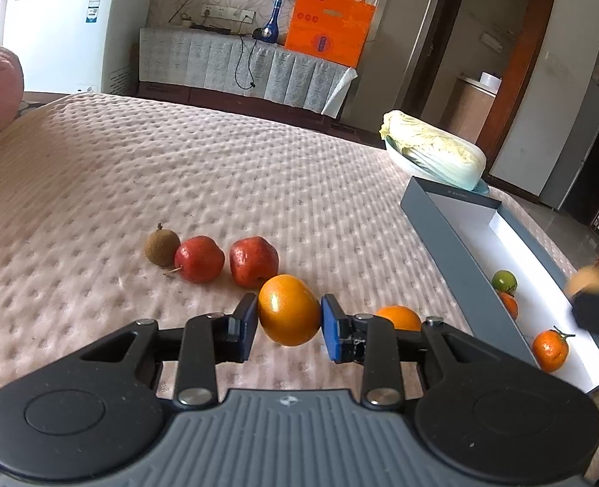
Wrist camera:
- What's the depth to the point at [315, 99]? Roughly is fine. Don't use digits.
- one hundred sixty-five centimetres
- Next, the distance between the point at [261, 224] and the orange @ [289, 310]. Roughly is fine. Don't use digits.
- fifteen centimetres
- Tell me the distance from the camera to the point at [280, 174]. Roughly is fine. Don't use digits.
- thirty-seven centimetres
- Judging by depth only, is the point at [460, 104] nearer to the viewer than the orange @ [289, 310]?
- nope
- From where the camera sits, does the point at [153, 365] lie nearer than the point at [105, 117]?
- yep
